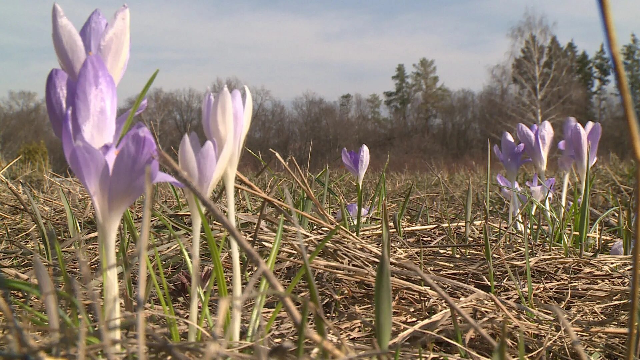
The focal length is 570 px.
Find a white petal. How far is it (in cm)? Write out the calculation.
Location: (116, 44)
Edges: (116, 84), (123, 6)
Apparent size = √((123 - 116)² + (84 - 6)²) = 78 px
Actual size ≈ 3.3 cm
Depth = focal length × actual size / apparent size = 570 × 3.3 / 78 = 24.1 cm
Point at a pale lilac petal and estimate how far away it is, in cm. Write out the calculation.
Location: (95, 103)
Edges: (93, 55), (98, 148)
Apparent size = √((98 - 93)² + (148 - 55)²) = 93 px
Actual size ≈ 3.5 cm
Depth = focal length × actual size / apparent size = 570 × 3.5 / 93 = 21.5 cm
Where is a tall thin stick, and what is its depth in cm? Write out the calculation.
Location: (143, 268)
Edges: (139, 358), (147, 168)
Apparent size = √((147 - 139)² + (358 - 168)²) = 190 px
Actual size ≈ 6.4 cm
Depth = focal length × actual size / apparent size = 570 × 6.4 / 190 = 19.2 cm
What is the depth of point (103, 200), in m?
0.224
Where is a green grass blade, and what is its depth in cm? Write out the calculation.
Location: (384, 289)
Edges: (383, 349), (385, 202)
Apparent size = √((385 - 383)² + (349 - 202)²) = 147 px
Actual size ≈ 5.8 cm
Depth = focal length × actual size / apparent size = 570 × 5.8 / 147 = 22.5 cm
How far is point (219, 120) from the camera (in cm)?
25.6
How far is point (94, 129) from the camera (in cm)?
22.0
